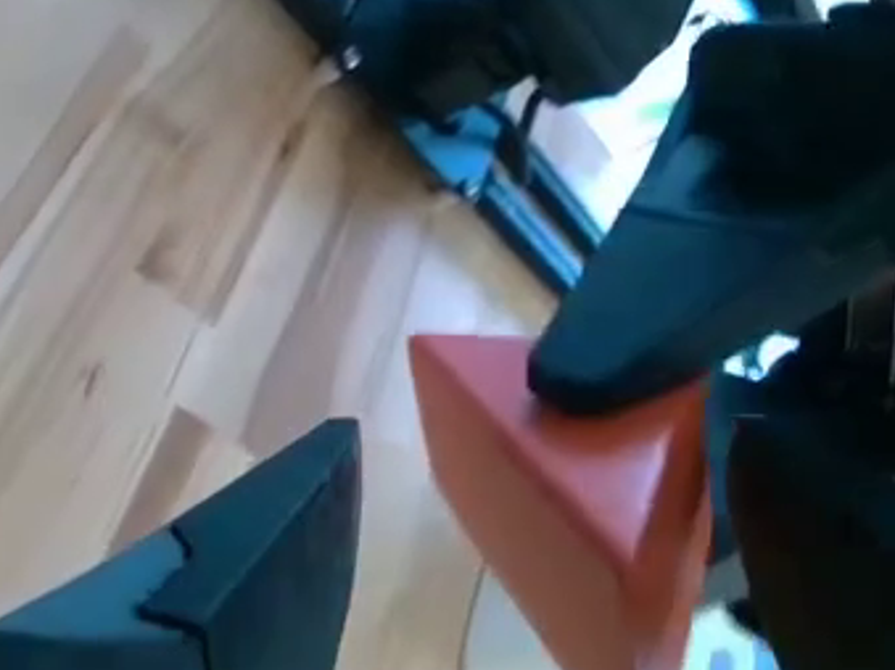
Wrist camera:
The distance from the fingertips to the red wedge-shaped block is 2.6 cm.
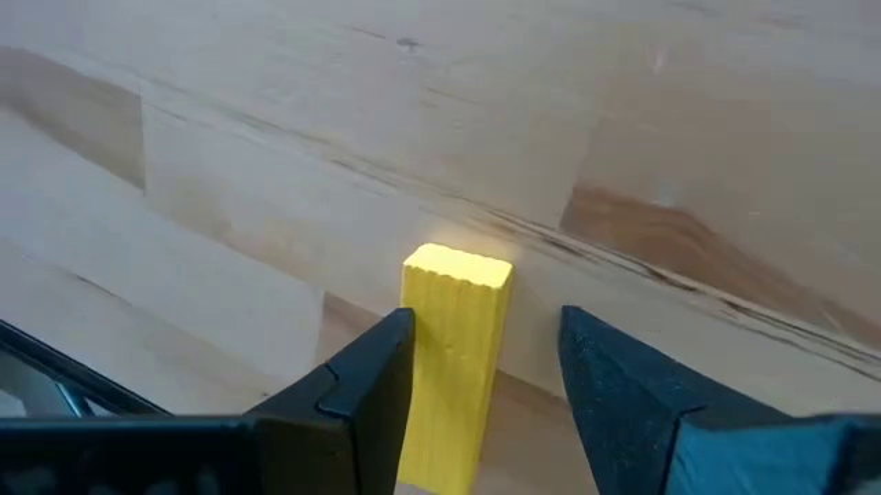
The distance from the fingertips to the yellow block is 1.8 cm.
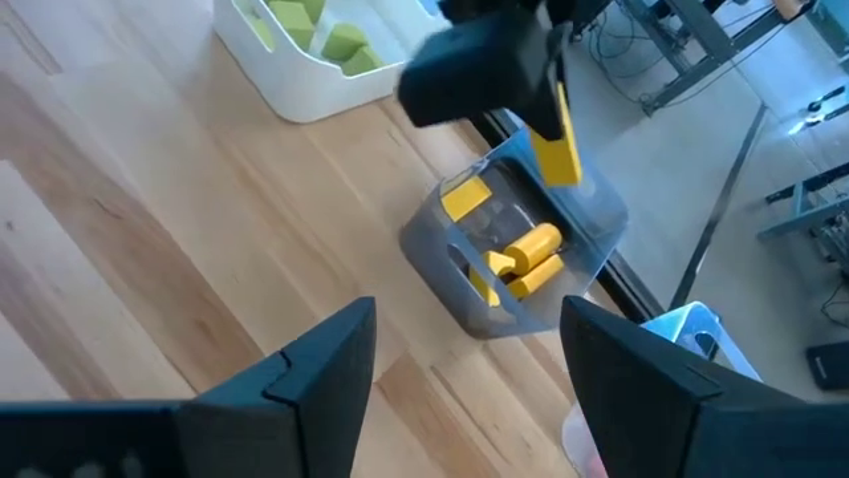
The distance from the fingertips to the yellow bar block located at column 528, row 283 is 28.1 cm.
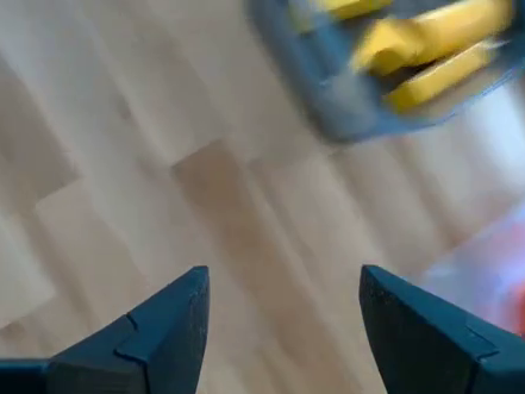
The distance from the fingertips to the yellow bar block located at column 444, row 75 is 20.1 cm.
